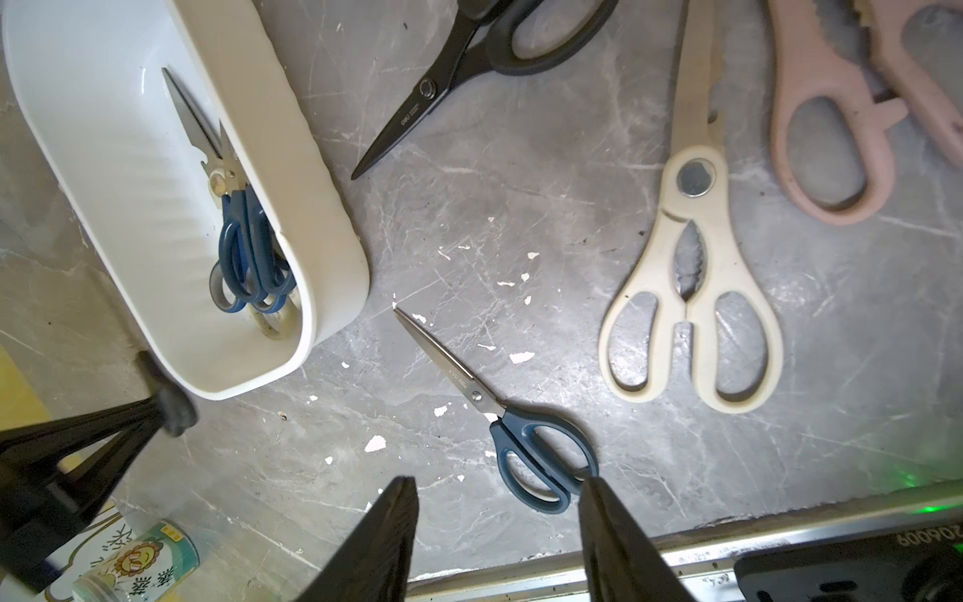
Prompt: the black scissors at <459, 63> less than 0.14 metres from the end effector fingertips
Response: Nope

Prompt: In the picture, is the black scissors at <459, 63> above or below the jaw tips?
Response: Above

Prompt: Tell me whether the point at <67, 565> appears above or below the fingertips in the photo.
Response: Below

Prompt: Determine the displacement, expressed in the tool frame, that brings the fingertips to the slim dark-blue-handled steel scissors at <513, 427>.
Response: Right 0.015 metres / down 0.082 metres / forward 0.104 metres

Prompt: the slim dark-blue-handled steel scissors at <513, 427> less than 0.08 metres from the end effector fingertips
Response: Nope

